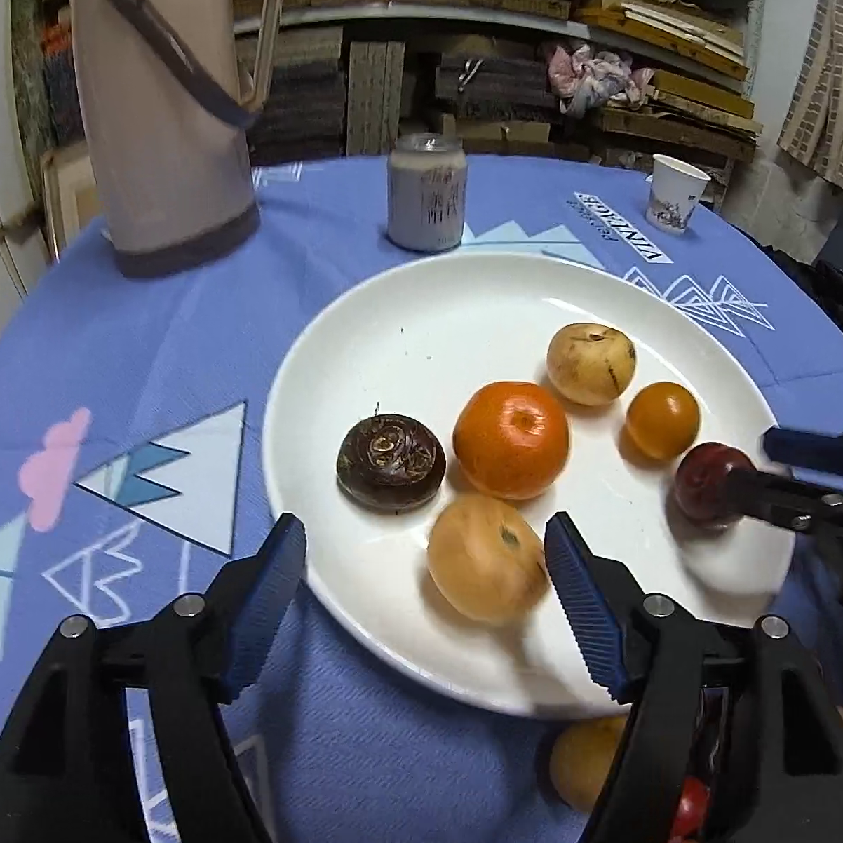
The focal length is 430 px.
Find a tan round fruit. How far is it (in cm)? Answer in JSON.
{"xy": [487, 559], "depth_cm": 12.1}
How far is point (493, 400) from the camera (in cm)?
16.3
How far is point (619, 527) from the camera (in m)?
0.172
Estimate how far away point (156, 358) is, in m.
0.247
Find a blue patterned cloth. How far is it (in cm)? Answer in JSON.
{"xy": [158, 366], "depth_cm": 24.1}
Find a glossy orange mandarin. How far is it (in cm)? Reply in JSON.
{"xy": [510, 438], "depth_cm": 15.6}
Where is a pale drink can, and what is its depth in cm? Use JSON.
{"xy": [428, 192], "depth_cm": 29.9}
